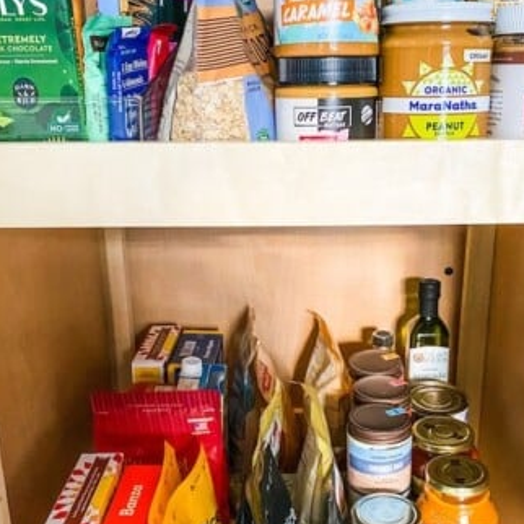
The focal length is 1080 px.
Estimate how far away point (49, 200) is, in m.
0.851
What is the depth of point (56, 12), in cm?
84.3
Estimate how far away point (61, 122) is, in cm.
86.4
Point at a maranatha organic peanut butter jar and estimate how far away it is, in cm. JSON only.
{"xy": [435, 70], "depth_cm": 86.4}
